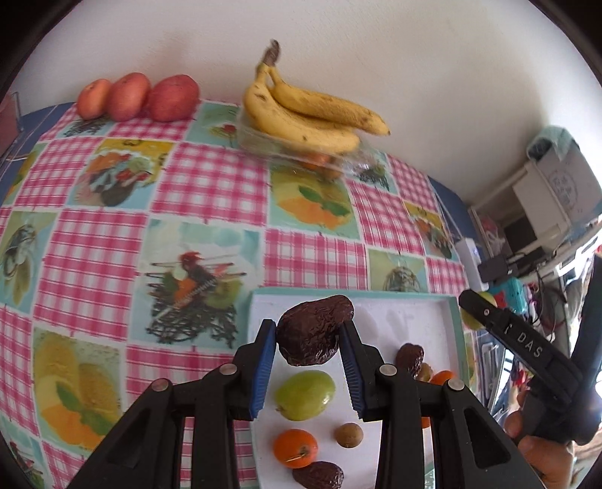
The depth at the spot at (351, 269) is 0.249 meters.
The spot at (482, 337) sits 0.326 meters from the camera.
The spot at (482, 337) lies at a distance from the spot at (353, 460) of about 0.336 meters.
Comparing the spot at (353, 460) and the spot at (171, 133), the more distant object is the spot at (171, 133).
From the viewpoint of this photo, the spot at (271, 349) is 0.096 meters away.
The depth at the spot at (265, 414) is 0.157 meters.
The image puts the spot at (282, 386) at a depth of 0.151 meters.
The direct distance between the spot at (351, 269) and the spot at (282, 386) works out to 0.145 meters.
